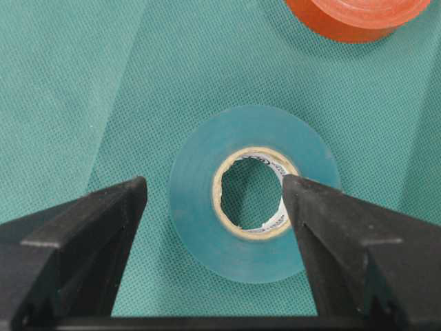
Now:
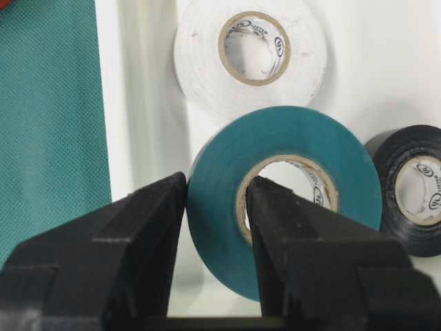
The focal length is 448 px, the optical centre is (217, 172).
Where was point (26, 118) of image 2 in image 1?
[359, 150]
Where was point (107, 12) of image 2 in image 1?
out of view
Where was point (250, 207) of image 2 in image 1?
on the gripper
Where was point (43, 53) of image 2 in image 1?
[393, 93]
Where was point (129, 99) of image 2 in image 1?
out of view
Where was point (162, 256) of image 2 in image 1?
on the gripper
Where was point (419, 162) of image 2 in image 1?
out of view
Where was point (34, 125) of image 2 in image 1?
[364, 160]
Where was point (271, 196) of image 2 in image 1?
on the gripper
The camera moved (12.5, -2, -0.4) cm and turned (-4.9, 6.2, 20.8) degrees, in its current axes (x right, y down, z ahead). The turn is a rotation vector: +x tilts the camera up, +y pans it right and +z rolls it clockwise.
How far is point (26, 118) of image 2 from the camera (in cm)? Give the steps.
Same point in image 1: (359, 150)
Lens distortion: small
Corrected for the turn = (359, 150) rotated by (4.9, -6.2, -20.8) degrees = (286, 73)
Disparity in x = 286 - 26 = 260 px
Pixels from centre = 286 - 217 = 69 px
Depth = (focal length * move right - pixels from centre * move ahead) / disparity = (448 * 12.5 - 69 * (-0.4)) / 260 = (5600 - (-27.6)) / 260 = 5627.6 / 260 = 21.6 cm
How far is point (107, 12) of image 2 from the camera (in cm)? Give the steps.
Same point in image 1: out of view, so can't triangulate
Depth: about 18.3 cm
